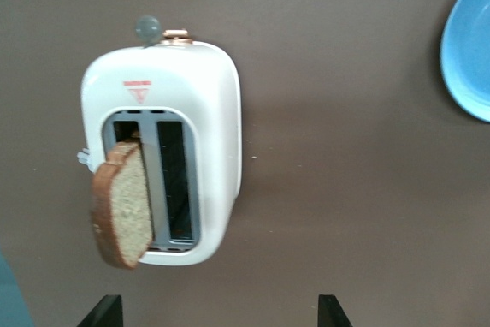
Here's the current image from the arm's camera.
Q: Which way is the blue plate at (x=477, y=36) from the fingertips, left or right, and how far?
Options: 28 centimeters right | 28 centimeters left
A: 28 centimeters right
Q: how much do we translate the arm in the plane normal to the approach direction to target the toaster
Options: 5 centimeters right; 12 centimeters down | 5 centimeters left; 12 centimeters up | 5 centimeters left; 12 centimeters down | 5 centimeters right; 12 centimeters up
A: 5 centimeters left; 12 centimeters up
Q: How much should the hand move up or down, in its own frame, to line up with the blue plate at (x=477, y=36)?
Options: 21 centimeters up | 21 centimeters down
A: 21 centimeters up
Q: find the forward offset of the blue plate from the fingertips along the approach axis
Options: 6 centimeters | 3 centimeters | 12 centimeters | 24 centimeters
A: 24 centimeters
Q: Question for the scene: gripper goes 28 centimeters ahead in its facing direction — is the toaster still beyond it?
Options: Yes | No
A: No
